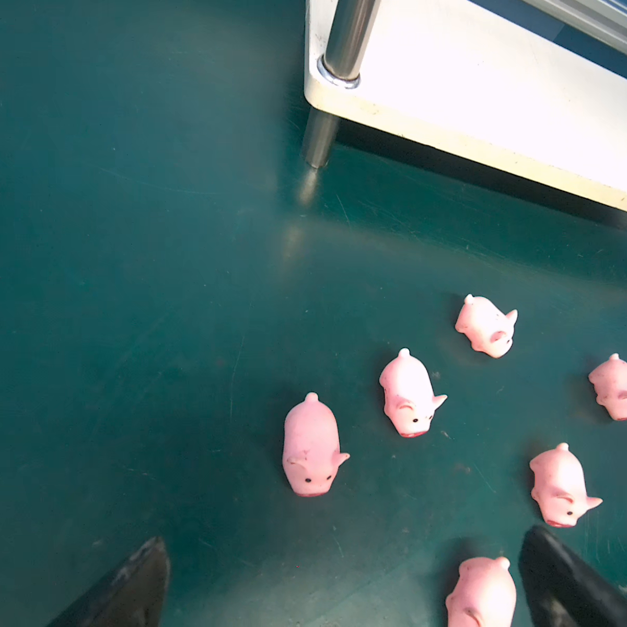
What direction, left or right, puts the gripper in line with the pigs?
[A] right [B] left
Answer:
B
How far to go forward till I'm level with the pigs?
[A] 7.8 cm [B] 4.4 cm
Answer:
A
